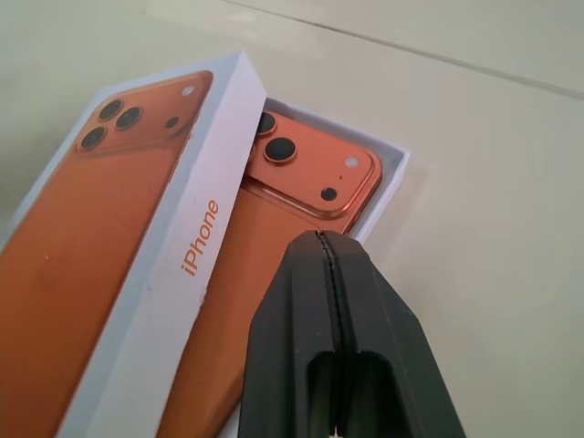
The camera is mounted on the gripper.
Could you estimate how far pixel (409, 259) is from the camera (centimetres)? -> 16.5 centimetres or so.
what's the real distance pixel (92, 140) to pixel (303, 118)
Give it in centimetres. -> My estimate is 11.3 centimetres.
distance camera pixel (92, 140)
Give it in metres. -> Somewhere near 0.188 metres.
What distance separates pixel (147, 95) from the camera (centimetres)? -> Its depth is about 19.2 centimetres.
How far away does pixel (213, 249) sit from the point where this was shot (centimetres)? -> Looks like 13.7 centimetres.
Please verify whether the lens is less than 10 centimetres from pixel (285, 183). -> Nope.
